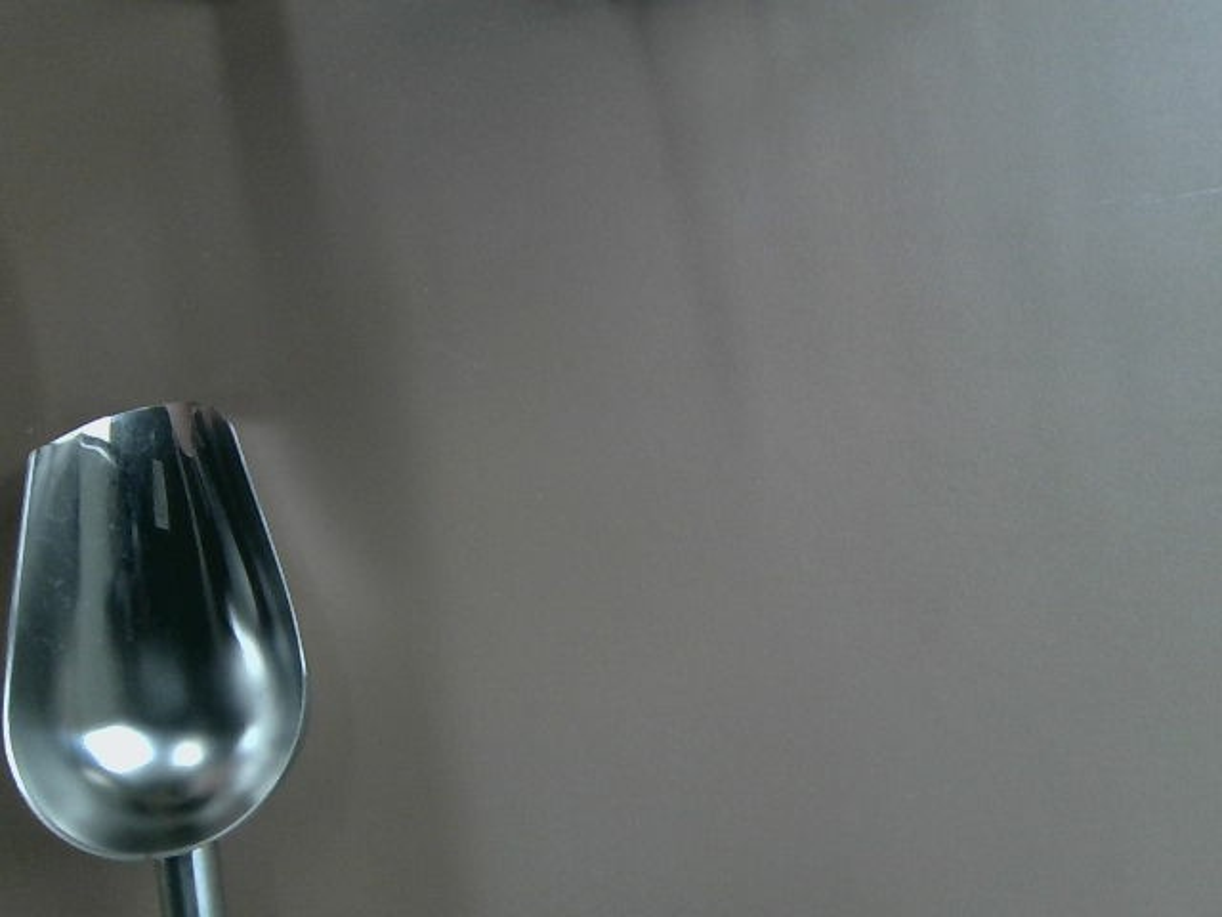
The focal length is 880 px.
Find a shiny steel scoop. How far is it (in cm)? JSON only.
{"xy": [153, 671], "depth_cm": 29.9}
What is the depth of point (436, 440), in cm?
32.6
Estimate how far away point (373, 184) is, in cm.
32.2
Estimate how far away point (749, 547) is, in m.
0.333
